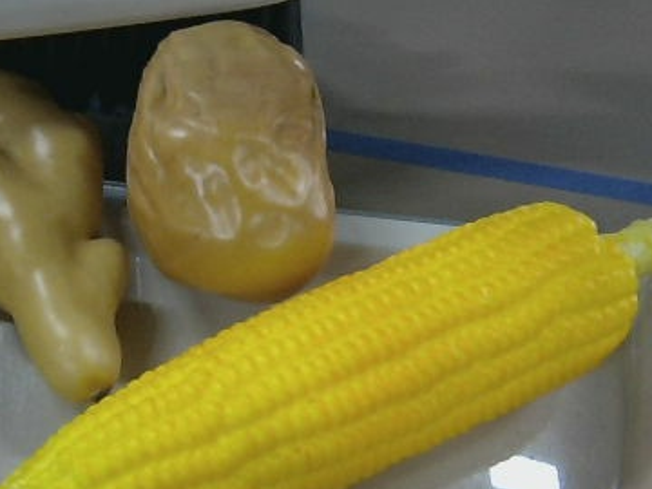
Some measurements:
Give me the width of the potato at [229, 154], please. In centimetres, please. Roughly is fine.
about 5 centimetres

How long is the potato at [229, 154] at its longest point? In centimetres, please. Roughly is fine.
about 7 centimetres

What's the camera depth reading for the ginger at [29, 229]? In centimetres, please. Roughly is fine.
about 22 centimetres

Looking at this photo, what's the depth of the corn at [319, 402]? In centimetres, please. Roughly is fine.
about 19 centimetres

